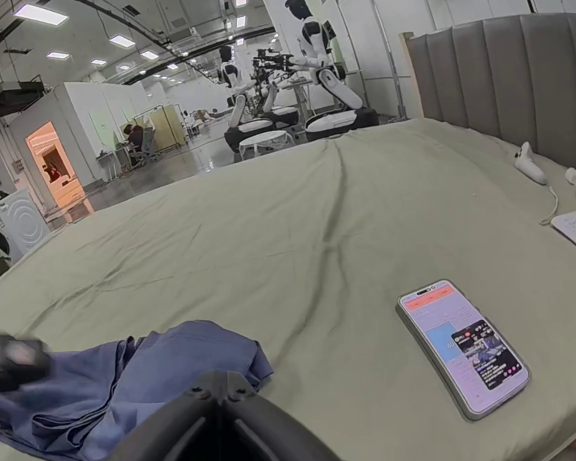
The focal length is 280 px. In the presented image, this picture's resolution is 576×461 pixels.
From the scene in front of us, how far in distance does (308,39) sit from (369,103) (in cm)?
217.4

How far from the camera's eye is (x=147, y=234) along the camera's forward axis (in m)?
0.64

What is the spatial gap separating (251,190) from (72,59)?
9.91 meters

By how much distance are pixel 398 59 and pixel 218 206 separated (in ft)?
10.56

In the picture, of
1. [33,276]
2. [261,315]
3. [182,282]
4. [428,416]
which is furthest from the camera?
[33,276]

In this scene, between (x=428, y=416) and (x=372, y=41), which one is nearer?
(x=428, y=416)

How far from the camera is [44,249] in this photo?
2.798 feet

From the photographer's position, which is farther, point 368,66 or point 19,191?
point 368,66

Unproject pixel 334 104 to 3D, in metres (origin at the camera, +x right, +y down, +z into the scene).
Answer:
(1.005, -2.437, 5.165)

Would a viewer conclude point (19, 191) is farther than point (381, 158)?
Yes

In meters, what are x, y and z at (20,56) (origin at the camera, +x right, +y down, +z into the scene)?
(-7.298, -5.645, 4.503)

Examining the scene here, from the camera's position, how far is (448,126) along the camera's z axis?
891 millimetres

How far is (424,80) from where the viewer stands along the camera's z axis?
984mm

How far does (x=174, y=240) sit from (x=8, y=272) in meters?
0.95

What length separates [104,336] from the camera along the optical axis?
0.32 meters

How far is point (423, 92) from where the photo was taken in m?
1.03

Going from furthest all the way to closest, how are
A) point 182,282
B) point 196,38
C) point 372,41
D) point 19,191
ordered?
point 196,38
point 372,41
point 19,191
point 182,282

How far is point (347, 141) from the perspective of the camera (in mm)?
996

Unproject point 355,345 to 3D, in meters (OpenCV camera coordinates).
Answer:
(0.069, 0.107, 0.251)

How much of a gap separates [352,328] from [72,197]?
863.6 cm

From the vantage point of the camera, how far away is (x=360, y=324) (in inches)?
10.73

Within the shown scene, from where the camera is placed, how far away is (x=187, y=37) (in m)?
7.13

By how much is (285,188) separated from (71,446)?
648 mm
